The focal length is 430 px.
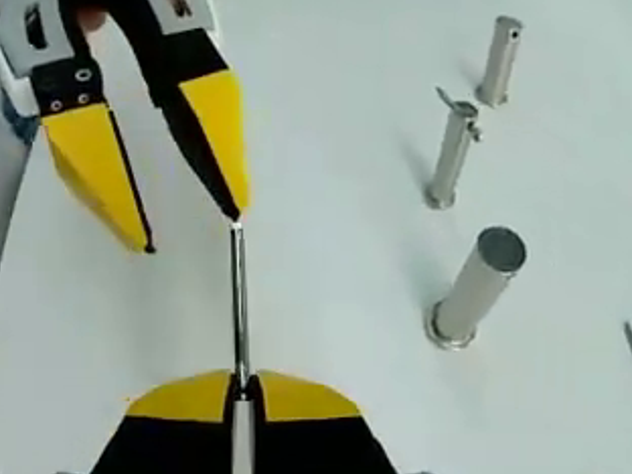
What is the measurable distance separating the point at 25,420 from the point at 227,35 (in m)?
0.35

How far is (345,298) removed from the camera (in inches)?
8.02

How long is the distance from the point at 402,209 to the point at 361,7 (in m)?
0.26

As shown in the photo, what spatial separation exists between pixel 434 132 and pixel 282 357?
0.18 meters

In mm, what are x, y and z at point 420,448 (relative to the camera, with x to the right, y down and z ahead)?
(47, 88, 162)

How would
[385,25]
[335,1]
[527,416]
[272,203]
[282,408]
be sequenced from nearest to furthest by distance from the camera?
1. [282,408]
2. [527,416]
3. [272,203]
4. [385,25]
5. [335,1]

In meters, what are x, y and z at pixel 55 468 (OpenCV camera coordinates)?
(-0.106, 0.108, 0.144)

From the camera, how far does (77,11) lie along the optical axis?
0.15 metres

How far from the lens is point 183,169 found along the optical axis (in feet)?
0.83

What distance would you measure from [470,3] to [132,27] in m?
0.40

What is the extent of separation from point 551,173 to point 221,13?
0.34 meters

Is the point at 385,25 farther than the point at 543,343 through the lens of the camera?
Yes

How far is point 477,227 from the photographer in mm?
228

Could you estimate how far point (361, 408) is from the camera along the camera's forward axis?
0.17 meters

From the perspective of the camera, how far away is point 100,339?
185mm

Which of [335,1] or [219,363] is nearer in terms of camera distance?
[219,363]

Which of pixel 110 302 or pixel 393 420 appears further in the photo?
pixel 110 302

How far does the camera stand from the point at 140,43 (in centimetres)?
14.0

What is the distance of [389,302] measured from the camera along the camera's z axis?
202 mm

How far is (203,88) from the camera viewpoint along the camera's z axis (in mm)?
130

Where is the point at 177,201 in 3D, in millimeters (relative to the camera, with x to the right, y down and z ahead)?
(-79, -20, 237)

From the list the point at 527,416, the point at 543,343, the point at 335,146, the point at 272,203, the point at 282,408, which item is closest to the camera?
the point at 282,408
